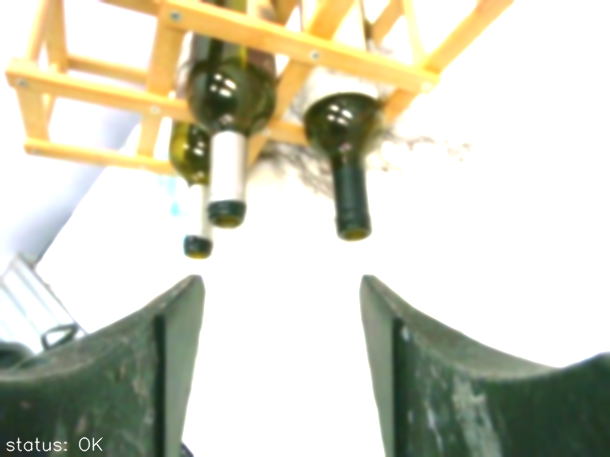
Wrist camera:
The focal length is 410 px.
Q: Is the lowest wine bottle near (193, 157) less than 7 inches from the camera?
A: nope
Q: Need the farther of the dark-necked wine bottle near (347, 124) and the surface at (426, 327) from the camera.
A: The dark-necked wine bottle near (347, 124).
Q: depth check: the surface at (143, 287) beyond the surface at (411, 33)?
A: yep
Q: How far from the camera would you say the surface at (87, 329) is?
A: 20.0 inches from the camera.
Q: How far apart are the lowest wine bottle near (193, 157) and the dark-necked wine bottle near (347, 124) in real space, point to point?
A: 6.0 inches
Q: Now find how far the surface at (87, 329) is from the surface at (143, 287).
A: I get 3.7 inches.
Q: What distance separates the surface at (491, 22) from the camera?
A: The camera is 12.4 inches from the surface at (491, 22).
